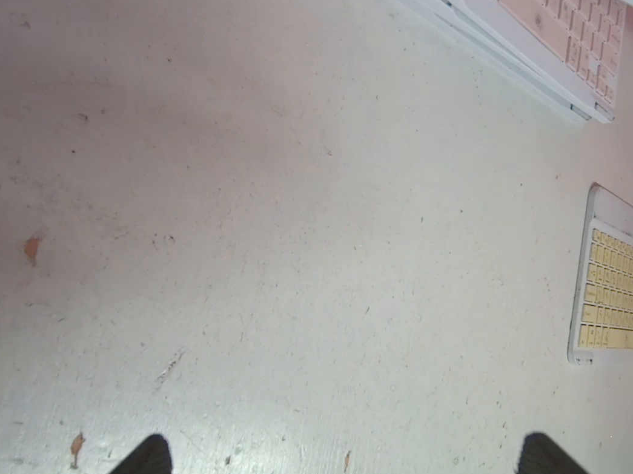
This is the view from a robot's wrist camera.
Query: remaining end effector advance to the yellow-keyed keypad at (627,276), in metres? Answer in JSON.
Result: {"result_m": 0.287}
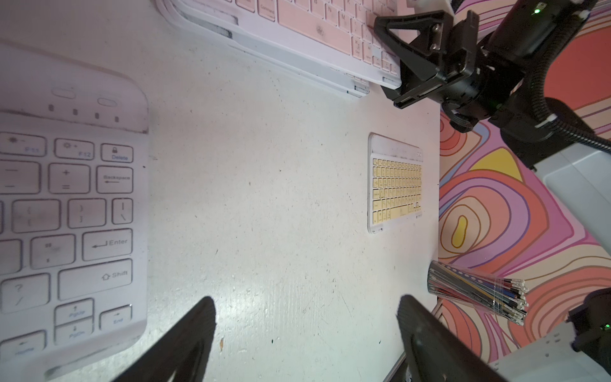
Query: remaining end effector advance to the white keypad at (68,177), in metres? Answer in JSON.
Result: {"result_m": 0.040}
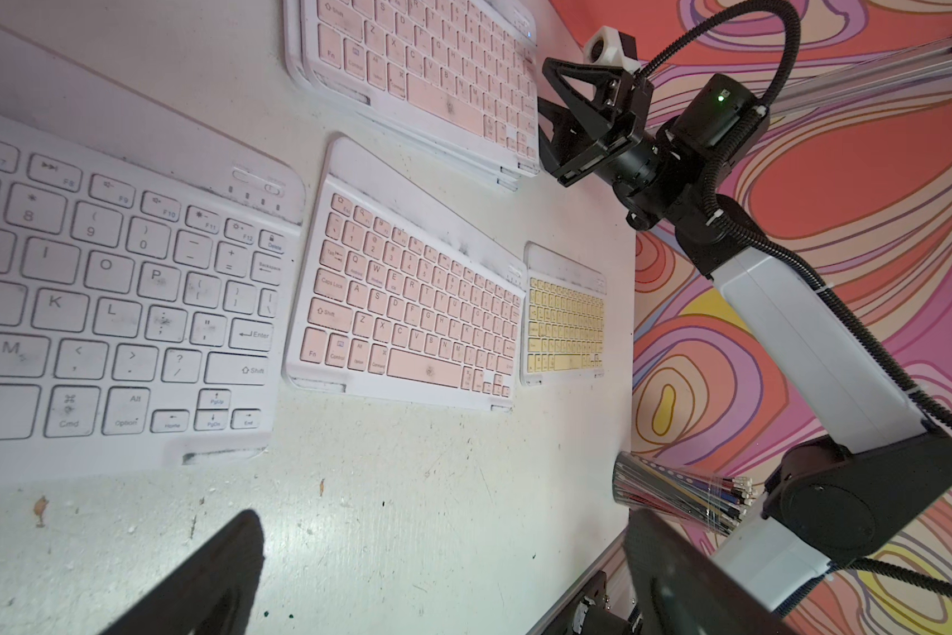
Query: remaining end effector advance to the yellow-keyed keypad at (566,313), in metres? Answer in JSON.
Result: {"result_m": 0.377}
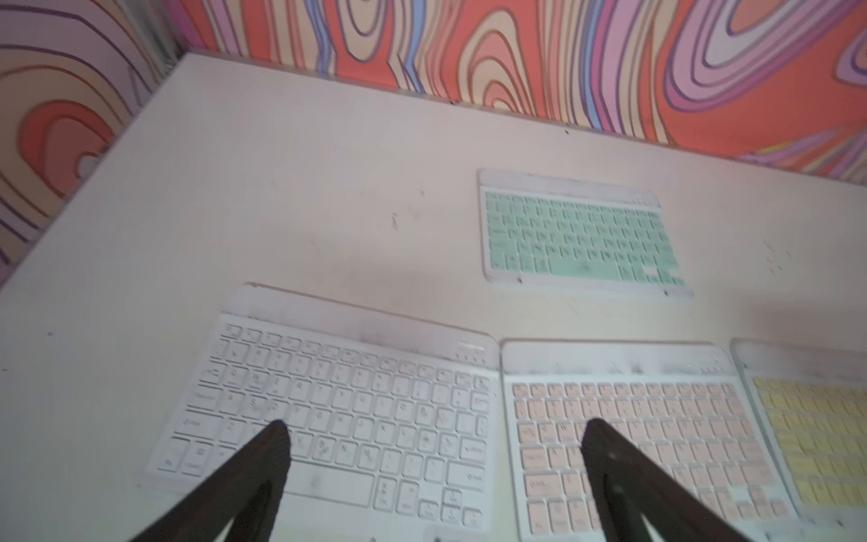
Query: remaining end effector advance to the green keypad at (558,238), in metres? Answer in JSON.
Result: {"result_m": 0.263}
